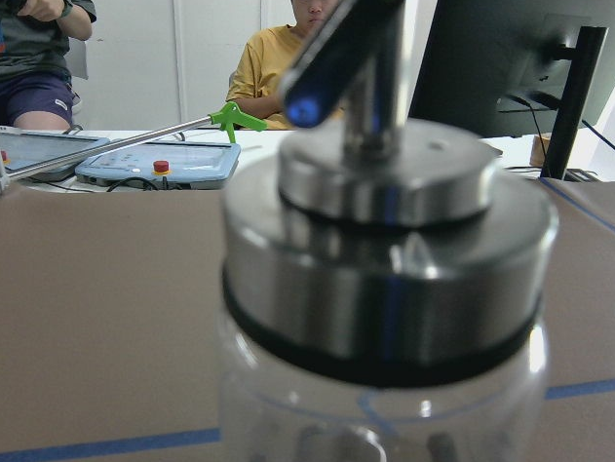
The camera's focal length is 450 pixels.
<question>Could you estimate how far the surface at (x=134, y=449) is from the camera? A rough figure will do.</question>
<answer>27 cm</answer>
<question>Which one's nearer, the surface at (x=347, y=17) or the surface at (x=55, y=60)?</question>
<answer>the surface at (x=347, y=17)</answer>
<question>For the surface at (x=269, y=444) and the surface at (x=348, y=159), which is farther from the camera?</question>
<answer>the surface at (x=348, y=159)</answer>
